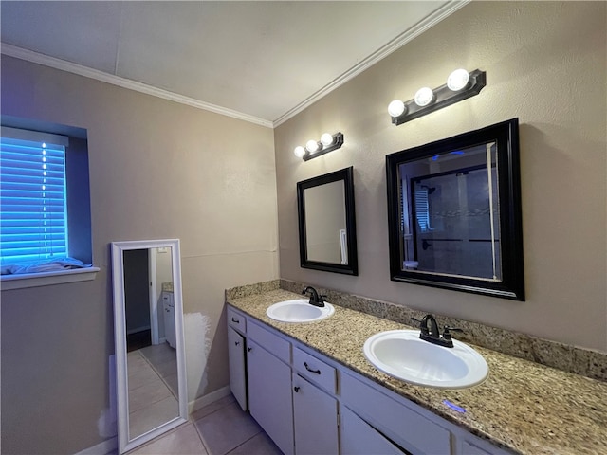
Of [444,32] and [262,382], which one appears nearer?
[444,32]

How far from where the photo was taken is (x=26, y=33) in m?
1.28

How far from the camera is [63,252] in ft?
5.54

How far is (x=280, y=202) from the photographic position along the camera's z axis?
7.91 ft

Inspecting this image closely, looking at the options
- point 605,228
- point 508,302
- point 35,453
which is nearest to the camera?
point 605,228

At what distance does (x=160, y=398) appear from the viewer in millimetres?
1769

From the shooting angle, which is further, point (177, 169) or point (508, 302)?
point (177, 169)

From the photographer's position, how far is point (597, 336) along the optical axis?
2.95ft

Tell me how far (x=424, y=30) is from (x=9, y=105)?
7.69 ft

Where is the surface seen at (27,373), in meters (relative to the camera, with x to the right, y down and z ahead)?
(-1.56, 0.83, 1.38)

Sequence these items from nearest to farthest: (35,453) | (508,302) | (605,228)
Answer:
(605,228), (508,302), (35,453)

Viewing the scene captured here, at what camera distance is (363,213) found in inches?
66.0

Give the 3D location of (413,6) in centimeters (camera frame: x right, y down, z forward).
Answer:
(55, -111, 121)

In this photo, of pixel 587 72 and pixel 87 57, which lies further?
pixel 87 57

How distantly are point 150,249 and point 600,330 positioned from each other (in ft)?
7.82

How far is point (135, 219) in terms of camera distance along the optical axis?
5.62ft

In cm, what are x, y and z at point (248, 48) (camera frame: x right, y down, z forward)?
(-33, -107, 145)

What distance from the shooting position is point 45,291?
1.43 m

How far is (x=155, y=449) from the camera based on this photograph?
159 centimetres

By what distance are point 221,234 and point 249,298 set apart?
24.1 inches

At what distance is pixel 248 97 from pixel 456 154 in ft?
5.22

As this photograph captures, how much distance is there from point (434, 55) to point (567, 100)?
25.2 inches

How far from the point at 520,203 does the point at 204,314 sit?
7.09 feet
